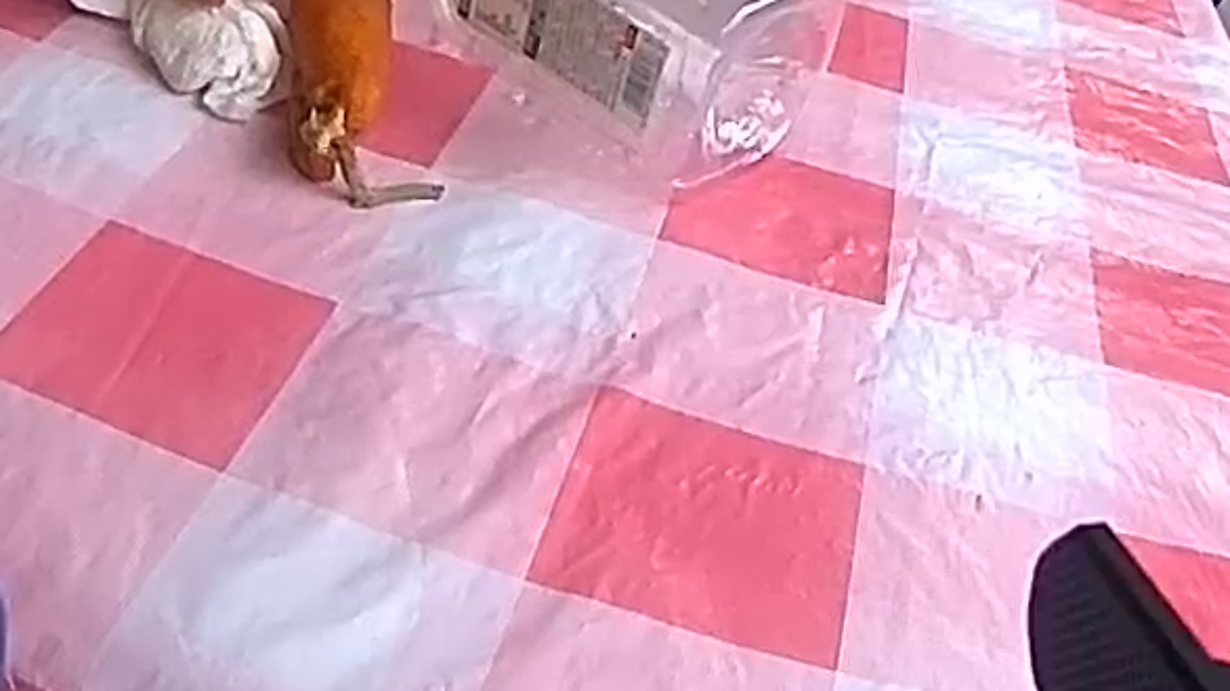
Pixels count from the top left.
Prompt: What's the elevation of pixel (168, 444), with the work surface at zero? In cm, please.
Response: Measured up from the work surface, pixel (168, 444) is at 0.0 cm.

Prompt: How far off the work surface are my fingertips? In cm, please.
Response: The tool tip's height over the work surface is 7.0 cm.

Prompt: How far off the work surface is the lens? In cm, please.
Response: The lens's height over the work surface is 17.5 cm.

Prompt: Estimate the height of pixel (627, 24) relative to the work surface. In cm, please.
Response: Relative to the work surface, the height of pixel (627, 24) is 3.7 cm.

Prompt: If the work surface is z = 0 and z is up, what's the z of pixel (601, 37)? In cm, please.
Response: Measured up from the work surface, pixel (601, 37) is at 3.0 cm.

